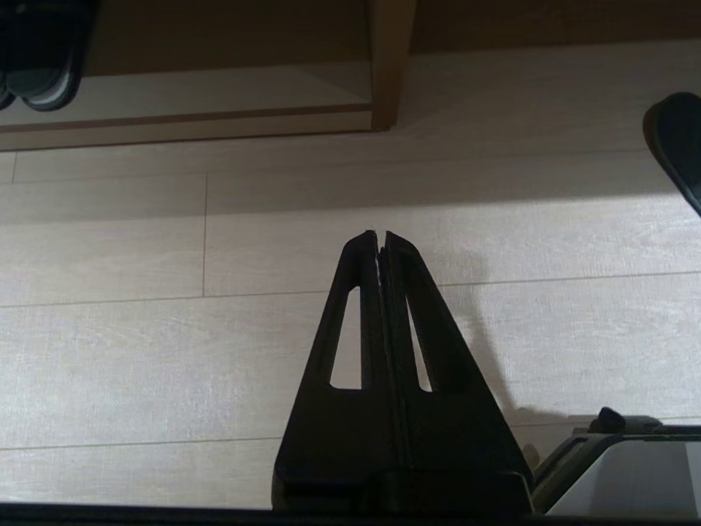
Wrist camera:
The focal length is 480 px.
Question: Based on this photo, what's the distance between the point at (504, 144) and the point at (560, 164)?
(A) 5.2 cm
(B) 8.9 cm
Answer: B

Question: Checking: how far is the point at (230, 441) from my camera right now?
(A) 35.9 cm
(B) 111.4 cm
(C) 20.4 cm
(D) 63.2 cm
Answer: D

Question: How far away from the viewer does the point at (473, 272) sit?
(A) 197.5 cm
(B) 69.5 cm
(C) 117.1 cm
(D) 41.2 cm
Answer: B

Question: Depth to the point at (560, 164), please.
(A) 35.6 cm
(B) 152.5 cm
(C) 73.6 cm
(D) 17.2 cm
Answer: C

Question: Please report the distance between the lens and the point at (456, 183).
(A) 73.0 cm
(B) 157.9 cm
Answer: A

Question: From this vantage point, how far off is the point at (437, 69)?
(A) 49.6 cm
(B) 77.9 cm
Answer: B

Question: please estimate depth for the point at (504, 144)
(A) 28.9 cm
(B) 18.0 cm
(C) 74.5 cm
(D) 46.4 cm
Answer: C

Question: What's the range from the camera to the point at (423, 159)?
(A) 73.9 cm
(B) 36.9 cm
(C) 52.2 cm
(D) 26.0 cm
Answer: A

